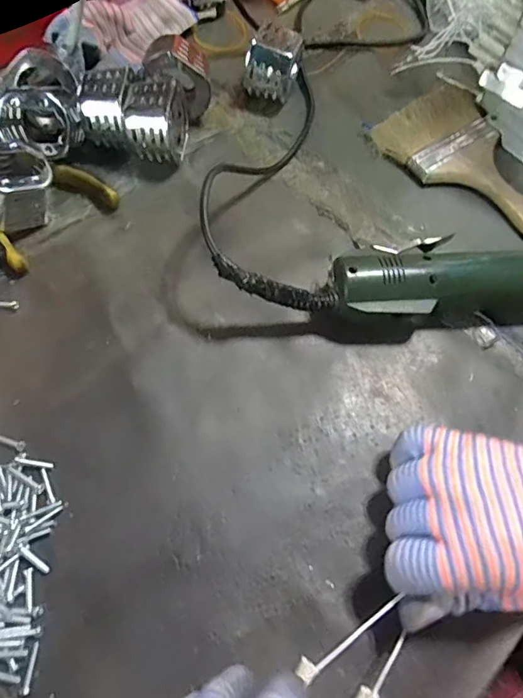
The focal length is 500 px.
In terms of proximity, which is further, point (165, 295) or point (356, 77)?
point (356, 77)

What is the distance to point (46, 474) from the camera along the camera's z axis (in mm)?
300

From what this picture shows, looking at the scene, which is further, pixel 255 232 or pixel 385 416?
pixel 255 232

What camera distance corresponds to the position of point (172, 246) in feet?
1.225

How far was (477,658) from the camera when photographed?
279 millimetres

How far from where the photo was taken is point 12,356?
0.332 m

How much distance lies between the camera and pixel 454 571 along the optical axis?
0.236 metres

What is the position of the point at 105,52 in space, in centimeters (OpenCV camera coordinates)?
(-13.6, -25.8, 43.4)

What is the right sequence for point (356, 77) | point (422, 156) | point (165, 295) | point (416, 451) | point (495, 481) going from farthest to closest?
point (356, 77)
point (422, 156)
point (165, 295)
point (416, 451)
point (495, 481)

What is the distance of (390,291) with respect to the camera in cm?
32.4

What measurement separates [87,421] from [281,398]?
0.409 feet

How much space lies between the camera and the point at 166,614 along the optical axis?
0.275 m

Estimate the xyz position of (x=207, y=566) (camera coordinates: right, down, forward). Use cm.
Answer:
(-3.1, 12.5, 28.6)

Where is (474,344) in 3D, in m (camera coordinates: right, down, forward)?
(0.150, -0.003, 0.351)

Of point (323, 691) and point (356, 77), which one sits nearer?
point (323, 691)

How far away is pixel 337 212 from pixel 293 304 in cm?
11.4

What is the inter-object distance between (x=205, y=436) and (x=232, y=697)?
0.453 feet

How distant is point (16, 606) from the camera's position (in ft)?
0.881

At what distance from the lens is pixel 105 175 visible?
1.315ft

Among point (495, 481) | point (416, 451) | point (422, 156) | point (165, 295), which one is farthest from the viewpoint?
point (422, 156)

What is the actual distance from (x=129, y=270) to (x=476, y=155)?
0.969ft

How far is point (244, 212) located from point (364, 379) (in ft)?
0.535

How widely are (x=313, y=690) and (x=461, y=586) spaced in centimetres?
10.3
